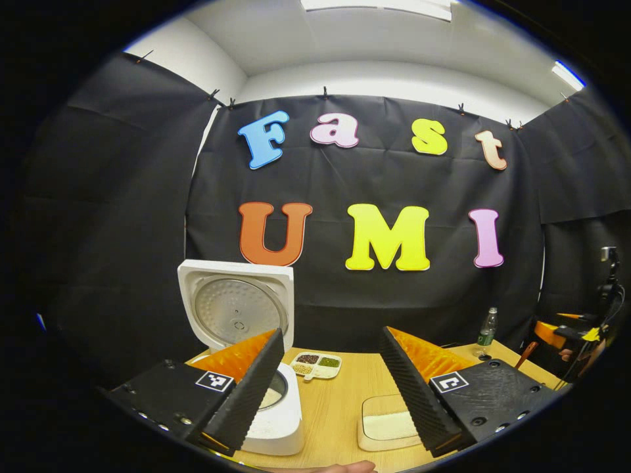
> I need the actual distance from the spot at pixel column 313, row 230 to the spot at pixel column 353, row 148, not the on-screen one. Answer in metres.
About 0.418 m.
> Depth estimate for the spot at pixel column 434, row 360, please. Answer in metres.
About 0.080 m.
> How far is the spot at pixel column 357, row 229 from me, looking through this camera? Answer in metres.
About 0.761 m.
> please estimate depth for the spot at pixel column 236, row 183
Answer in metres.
About 0.843 m.
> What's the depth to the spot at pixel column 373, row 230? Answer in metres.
About 0.752 m.
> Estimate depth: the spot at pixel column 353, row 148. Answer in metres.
About 0.790 m.
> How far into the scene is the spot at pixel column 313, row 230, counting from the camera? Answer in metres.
About 0.784 m.
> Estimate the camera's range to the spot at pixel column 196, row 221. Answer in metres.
About 0.794 m.
